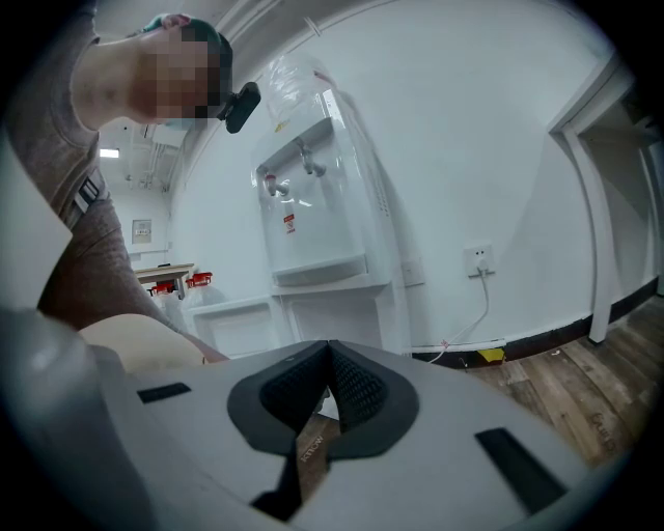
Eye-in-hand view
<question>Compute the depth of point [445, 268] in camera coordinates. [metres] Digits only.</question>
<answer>0.412</answer>
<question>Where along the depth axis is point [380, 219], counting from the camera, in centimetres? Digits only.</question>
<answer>29.6</answer>
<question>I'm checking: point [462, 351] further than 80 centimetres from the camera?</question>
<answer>no</answer>
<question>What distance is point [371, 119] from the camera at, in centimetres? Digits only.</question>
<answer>47.5</answer>
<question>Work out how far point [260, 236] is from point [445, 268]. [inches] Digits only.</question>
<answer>21.2</answer>
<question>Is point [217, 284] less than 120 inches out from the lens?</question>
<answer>yes</answer>
